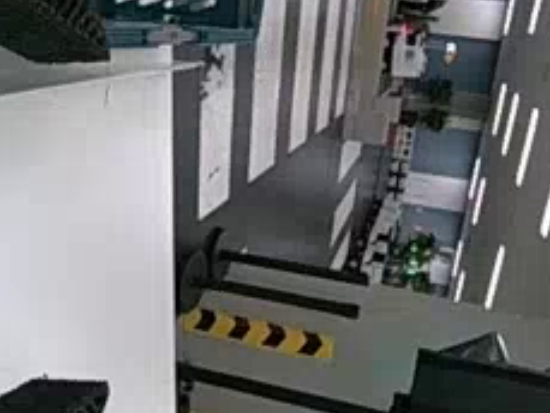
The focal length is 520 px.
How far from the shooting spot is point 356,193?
9300mm

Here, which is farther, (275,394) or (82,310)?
(275,394)

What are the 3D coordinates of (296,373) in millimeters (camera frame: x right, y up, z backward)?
(115, -869, -2681)

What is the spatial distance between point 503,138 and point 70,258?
36.923 ft

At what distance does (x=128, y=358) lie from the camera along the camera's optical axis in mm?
672

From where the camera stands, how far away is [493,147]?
11.65m

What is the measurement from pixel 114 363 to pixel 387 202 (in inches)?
523.98

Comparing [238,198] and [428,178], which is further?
[428,178]

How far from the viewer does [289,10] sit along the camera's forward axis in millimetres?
3598

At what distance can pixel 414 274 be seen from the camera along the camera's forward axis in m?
10.85

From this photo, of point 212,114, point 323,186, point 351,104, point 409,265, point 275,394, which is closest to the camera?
point 275,394

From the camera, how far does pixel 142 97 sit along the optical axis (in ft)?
2.00

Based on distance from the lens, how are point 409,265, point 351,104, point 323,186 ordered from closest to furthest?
point 323,186 < point 351,104 < point 409,265

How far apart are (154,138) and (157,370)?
342mm

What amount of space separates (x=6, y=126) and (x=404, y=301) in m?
2.90

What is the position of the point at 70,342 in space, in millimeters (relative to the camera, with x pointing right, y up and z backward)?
(-212, -142, -551)

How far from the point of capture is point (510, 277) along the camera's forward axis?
7.63 meters

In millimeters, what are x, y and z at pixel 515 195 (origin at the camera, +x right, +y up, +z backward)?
(3952, 179, -8321)

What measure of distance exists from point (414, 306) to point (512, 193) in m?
6.37

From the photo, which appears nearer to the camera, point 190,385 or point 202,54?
point 202,54

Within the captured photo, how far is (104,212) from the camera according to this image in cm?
57.4

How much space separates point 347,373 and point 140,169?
87.31 inches

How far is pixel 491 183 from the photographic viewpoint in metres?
10.83
